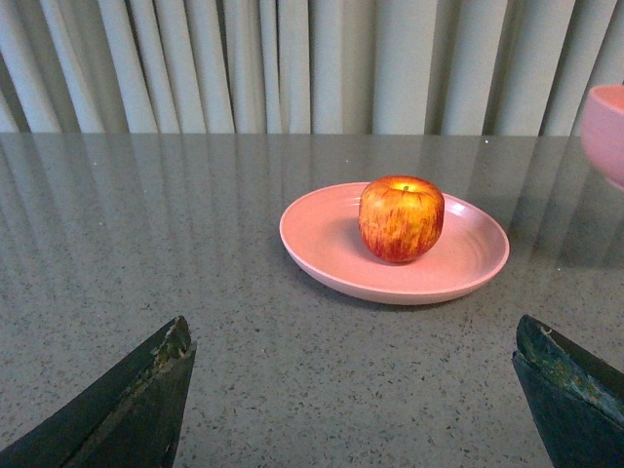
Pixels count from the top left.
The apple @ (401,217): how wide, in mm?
66 millimeters, roughly.

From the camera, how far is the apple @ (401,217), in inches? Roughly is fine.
Its depth is about 11 inches.

